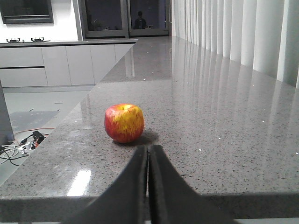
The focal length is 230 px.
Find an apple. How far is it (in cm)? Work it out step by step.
Position in the image: (125, 122)
Endpoints: (104, 123), (144, 123)
Size in the image = 144 - 104 = 40 px
Real size ≈ 7.1 cm
Depth = focal length × real size / size in the image = 230 × 7.1 / 40 = 40.8 cm
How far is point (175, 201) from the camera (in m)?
0.071
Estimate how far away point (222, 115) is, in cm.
53.3
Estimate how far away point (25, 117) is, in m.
2.979
